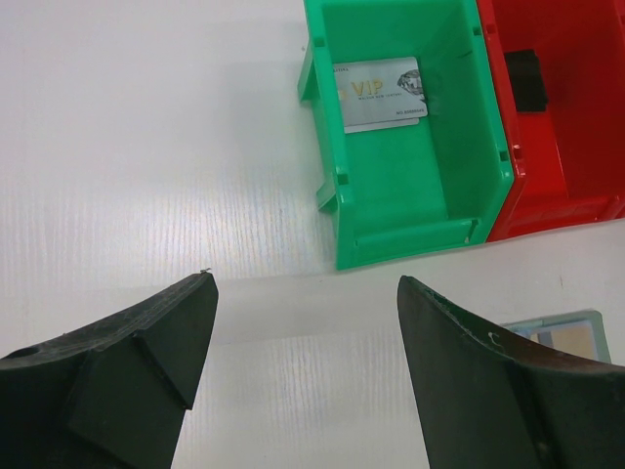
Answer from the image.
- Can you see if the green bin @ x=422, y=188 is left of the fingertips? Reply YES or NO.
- NO
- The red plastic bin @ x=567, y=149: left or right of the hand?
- Right
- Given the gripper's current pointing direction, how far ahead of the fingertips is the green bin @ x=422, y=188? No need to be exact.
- 16 centimeters
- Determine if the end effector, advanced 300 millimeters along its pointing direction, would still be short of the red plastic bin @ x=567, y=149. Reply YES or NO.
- NO
